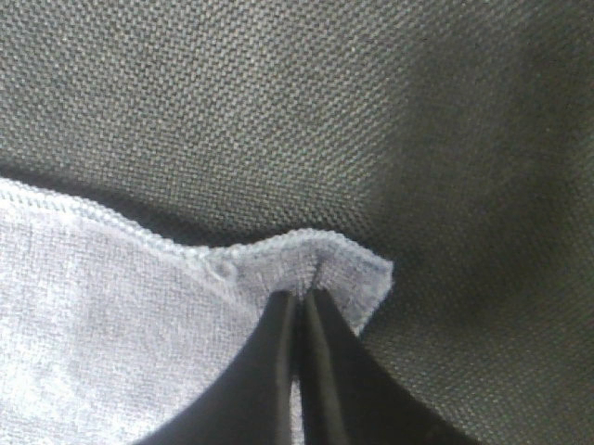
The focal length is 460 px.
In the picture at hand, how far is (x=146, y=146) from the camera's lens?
0.117m

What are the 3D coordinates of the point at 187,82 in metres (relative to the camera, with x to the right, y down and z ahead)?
(-0.027, -0.030, 0.114)

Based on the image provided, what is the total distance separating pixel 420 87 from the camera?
11.5 centimetres

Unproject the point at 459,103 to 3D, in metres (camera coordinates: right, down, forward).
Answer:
(0.040, -0.025, 0.115)

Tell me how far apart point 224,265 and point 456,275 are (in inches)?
2.41

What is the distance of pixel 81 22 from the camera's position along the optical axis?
0.111m

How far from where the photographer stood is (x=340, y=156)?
11.8cm

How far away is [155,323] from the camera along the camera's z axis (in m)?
0.127

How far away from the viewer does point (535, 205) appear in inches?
4.74

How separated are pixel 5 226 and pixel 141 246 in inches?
1.40

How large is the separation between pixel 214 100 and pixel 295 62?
0.072ft

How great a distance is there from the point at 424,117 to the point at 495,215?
32 millimetres

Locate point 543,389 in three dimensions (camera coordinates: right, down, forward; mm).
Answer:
(68, 51, 130)

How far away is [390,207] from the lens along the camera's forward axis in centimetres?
12.0

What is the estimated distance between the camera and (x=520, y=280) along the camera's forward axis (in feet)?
0.407

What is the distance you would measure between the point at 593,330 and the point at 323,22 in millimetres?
108

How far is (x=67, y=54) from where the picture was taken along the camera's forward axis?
113 mm
